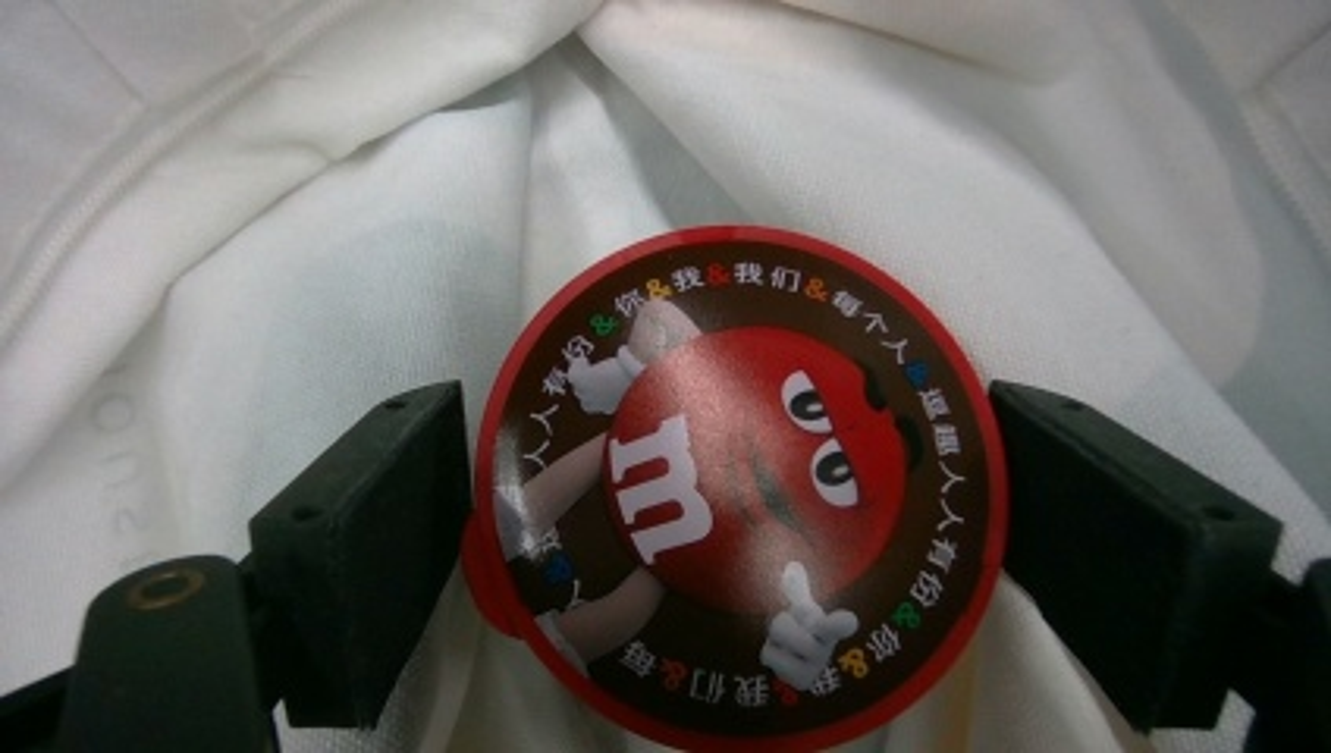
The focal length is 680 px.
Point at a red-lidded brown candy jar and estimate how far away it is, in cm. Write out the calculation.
Position in the image: (739, 484)
Opposite edges: (475, 487), (1006, 487)
Apparent size = 1006 − 475 = 531 px
Real size ≈ 5.6 cm
Distance = focal length × real size / apparent size = 680 × 5.6 / 531 = 7.2 cm
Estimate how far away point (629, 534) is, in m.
0.077
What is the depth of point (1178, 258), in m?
0.116
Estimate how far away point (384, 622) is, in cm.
6.9
